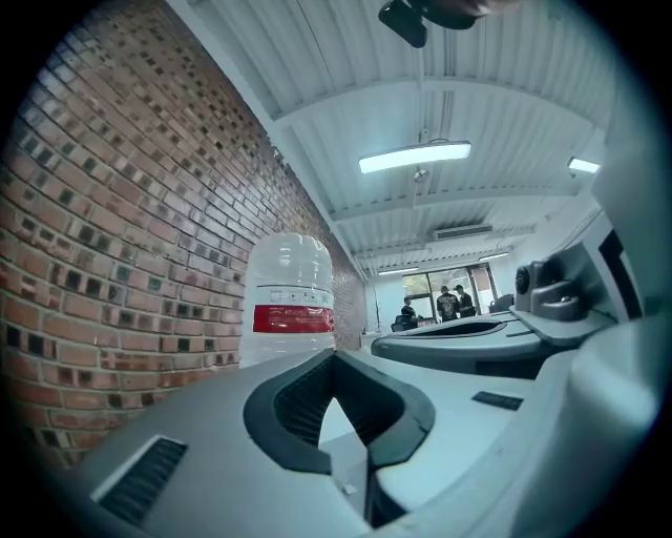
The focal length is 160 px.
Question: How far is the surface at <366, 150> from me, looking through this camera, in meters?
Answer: Maybe 1.641 meters.

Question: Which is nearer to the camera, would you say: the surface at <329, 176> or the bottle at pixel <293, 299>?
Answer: The bottle at pixel <293, 299> sits closer.

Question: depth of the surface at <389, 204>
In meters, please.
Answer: 2.419 meters, roughly.

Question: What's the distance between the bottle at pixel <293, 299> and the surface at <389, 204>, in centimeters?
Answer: Approximately 253.9 centimeters.

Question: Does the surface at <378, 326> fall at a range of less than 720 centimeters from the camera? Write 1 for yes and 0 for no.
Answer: 1

